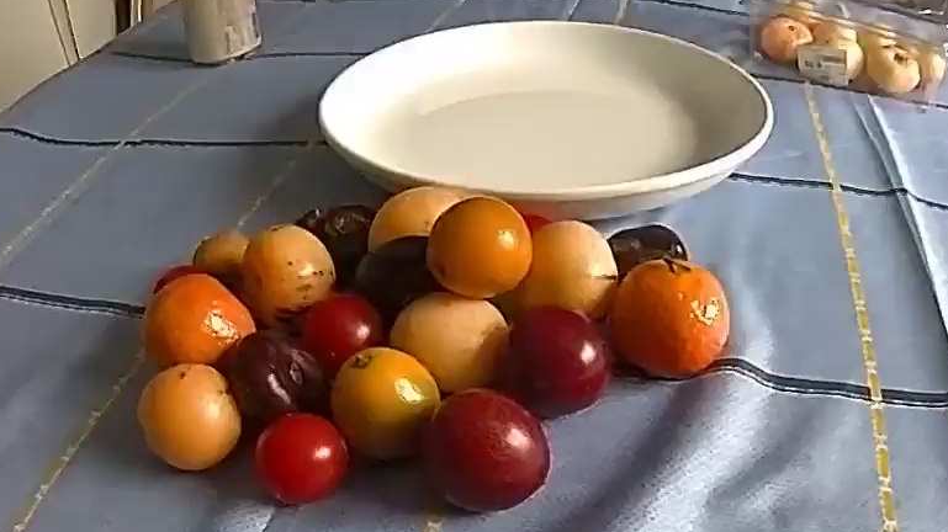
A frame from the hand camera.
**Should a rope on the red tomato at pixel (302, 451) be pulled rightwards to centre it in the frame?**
yes

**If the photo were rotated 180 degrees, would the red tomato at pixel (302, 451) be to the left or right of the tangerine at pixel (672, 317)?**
right

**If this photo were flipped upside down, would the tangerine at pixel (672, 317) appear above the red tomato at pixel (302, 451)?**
no

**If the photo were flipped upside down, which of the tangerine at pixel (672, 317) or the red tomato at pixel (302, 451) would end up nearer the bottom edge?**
the tangerine

